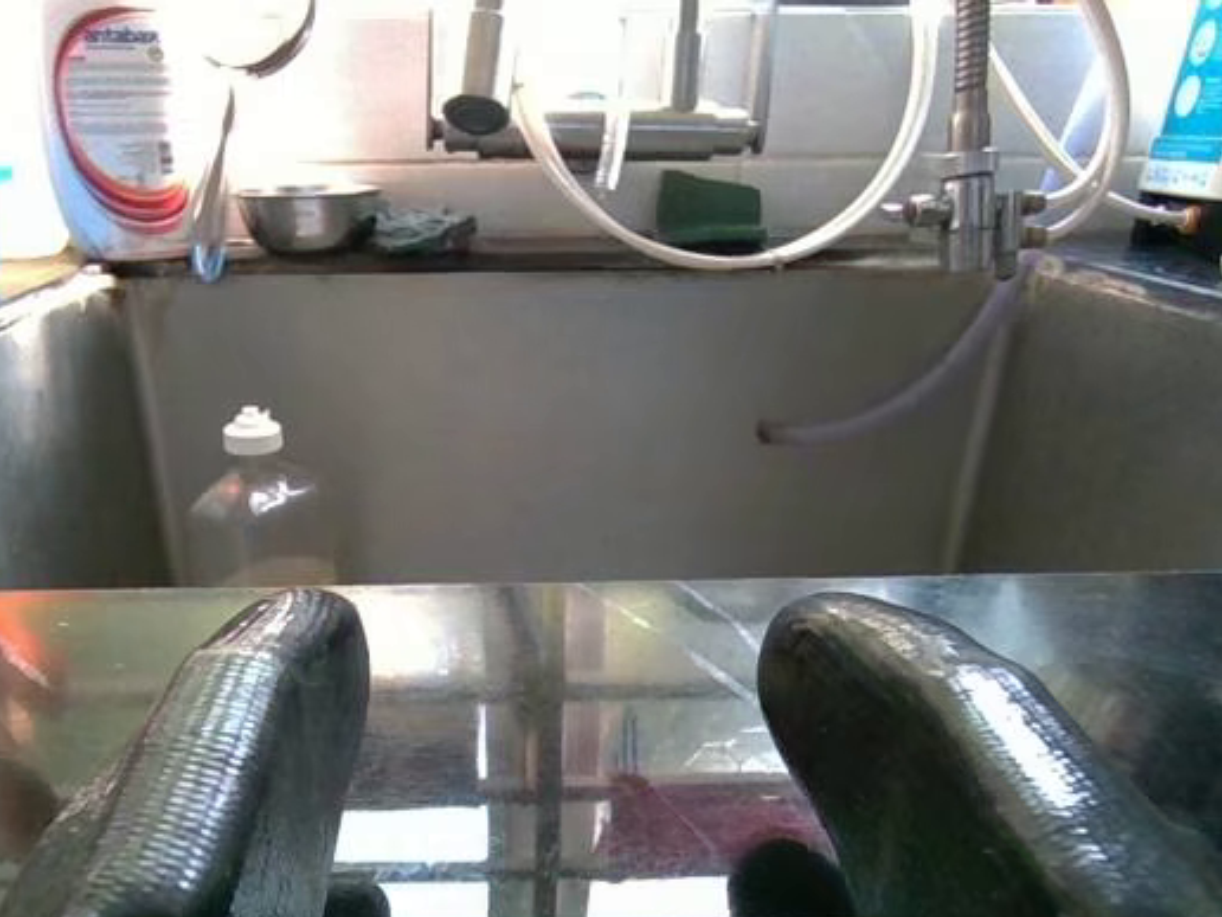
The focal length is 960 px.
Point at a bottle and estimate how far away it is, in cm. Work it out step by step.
Pixel: (259, 527)
Endpoints: (202, 496), (323, 496)
Apparent size = 323 − 202 = 121 px
True size ≈ 6.2 cm
Distance from the camera = focal length × true size ÷ apparent size = 960 × 6.2 ÷ 121 = 49.2 cm
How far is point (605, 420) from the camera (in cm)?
56.5
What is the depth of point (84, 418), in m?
0.475
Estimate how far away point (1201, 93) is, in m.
0.488
